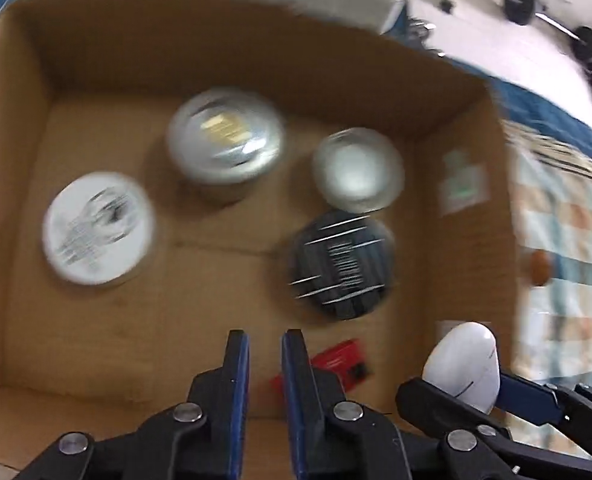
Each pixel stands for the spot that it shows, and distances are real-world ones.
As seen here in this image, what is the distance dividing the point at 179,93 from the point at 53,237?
0.148 meters

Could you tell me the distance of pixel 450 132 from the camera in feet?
0.911

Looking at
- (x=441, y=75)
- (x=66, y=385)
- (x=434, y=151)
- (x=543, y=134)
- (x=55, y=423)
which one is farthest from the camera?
(x=543, y=134)

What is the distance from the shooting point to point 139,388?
8.72 inches

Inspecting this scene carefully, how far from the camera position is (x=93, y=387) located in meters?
0.212

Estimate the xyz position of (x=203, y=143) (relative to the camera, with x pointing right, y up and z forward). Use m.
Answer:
(-0.055, 0.059, 0.213)

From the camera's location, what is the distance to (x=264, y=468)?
6.35 inches

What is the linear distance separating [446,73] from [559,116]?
1.041ft

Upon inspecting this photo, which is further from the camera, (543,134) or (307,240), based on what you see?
(543,134)

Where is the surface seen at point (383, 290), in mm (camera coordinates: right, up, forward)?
(61, -35, 253)

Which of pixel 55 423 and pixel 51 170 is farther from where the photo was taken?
pixel 51 170

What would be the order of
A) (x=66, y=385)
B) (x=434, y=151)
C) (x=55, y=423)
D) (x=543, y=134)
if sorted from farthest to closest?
(x=543, y=134) → (x=434, y=151) → (x=66, y=385) → (x=55, y=423)

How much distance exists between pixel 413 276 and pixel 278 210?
0.408 feet

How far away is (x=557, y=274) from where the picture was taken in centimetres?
36.2

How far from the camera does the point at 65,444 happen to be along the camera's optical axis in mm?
57

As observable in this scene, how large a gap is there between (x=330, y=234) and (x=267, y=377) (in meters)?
0.110

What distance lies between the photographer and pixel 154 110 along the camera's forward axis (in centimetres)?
25.8

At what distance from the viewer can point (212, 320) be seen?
24.7 centimetres

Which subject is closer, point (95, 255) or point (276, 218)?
point (95, 255)

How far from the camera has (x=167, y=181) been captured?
253 mm

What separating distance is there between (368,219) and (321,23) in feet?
0.445

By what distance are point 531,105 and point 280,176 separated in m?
0.360

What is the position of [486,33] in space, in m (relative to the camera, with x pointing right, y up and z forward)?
(1.050, 1.100, 1.577)
